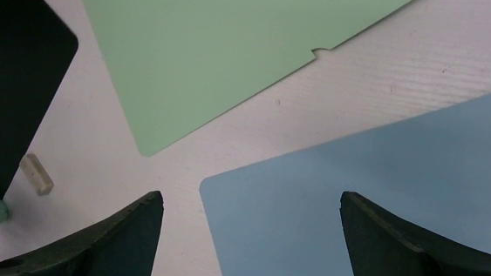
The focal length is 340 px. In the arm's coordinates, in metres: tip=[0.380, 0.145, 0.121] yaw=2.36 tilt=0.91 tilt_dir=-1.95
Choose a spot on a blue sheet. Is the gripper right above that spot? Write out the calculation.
Blue sheet: at (447, 170)
Where the gripper would land: (328, 173)
Gap right in the image ≈ 0.083 m
Gap up in the image ≈ 0.005 m
Image right, in the arm's axes = (cos(yaw), sin(yaw)) = (cos(2.36), sin(2.36)) = (-0.710, 0.704)
Image up, in the arm's axes = (-sin(yaw), cos(yaw)) = (-0.704, -0.710)
Move = gap right × image right + gap up × image up = 0.083 × (-0.710, 0.704) + 0.005 × (-0.704, -0.710) = (-0.062, 0.055) m
New position = tip + move = (0.380, 0.145) + (-0.062, 0.055) = (0.318, 0.200) m
Distance to move = √((-0.062)² + 0.055²) = 0.083 m
Lined up (within 0.02 m)? 0.083 ≥ 0.02, so no
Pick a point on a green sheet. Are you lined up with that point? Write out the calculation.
Green sheet: at (203, 20)
Where the gripper would land: (328, 173)
Gap right in the image ≈ -0.112 m
Gap up in the image ≈ 0.134 m
Image right, in the arm's axes = (cos(yaw), sin(yaw)) = (cos(2.36), sin(2.36)) = (-0.710, 0.704)
Image up, in the arm's axes = (-sin(yaw), cos(yaw)) = (-0.704, -0.710)
Move = gap right × image right + gap up × image up = -0.112 × (-0.710, 0.704) + 0.134 × (-0.704, -0.710) = (-0.015, -0.174) m
New position = tip + move = (0.380, 0.145) + (-0.015, -0.174) = (0.365, -0.029) m
Distance to move = √((-0.015)² + (-0.174)²) = 0.175 m
Lined up (within 0.02 m)? 0.175 ≥ 0.02, so no
